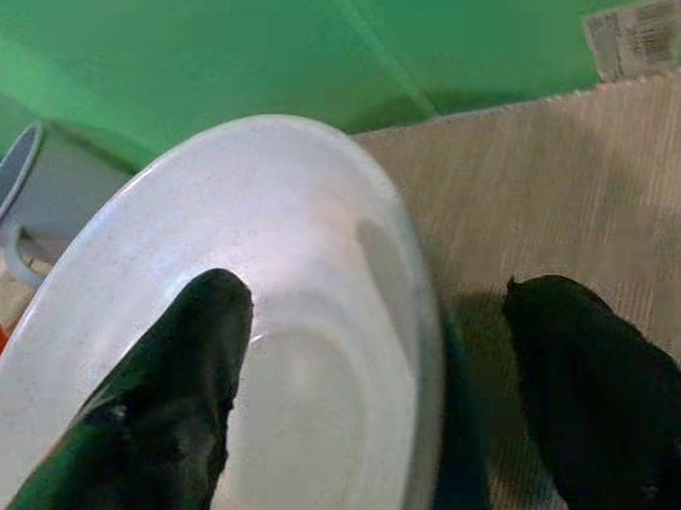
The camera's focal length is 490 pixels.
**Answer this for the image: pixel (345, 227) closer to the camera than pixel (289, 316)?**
yes

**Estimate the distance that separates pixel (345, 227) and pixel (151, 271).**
86 millimeters

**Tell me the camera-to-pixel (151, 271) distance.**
183 millimeters

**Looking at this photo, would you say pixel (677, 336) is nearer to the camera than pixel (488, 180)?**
yes

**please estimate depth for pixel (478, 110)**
188 millimeters

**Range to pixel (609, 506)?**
66 millimeters

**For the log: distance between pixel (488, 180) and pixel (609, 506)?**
117 millimeters

